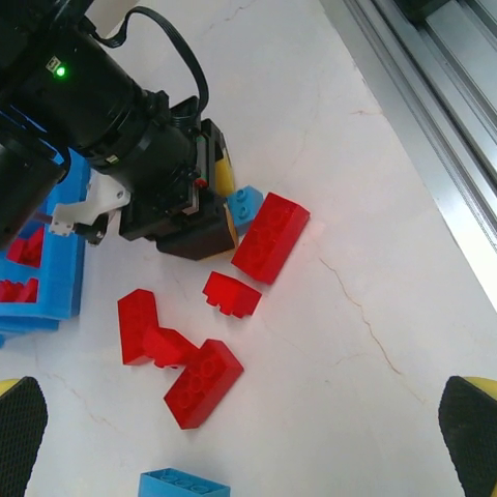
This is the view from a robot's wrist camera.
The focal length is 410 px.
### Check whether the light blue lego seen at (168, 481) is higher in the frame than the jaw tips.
No.

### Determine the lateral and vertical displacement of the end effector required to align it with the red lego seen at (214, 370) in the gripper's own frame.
The in-plane displacement from the gripper axis to the red lego seen at (214, 370) amounts to 1.8 cm to the left and 14.2 cm down.

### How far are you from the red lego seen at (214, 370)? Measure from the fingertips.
Around 21.8 cm, I'd say.

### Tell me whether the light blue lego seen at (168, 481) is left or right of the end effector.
It's left for the light blue lego seen at (168, 481).

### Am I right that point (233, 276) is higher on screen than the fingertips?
Yes.

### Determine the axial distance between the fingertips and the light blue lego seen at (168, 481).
It's 12.7 cm.

